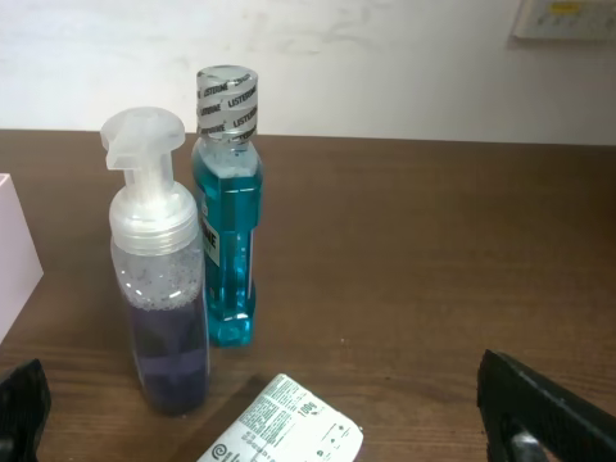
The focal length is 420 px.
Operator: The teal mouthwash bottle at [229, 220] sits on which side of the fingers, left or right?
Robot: left
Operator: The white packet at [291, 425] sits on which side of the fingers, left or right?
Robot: right
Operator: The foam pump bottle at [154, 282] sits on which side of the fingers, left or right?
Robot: left
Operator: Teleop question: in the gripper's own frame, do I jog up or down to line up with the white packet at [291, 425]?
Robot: down
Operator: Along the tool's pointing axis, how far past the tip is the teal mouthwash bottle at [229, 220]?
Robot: 13.3 centimeters
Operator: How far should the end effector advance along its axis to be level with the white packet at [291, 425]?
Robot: 7.8 centimeters
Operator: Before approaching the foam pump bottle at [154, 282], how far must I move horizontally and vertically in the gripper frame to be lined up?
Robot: left 4.2 centimeters, down 2.9 centimeters
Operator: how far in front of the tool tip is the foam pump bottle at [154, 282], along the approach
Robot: 8.9 centimeters
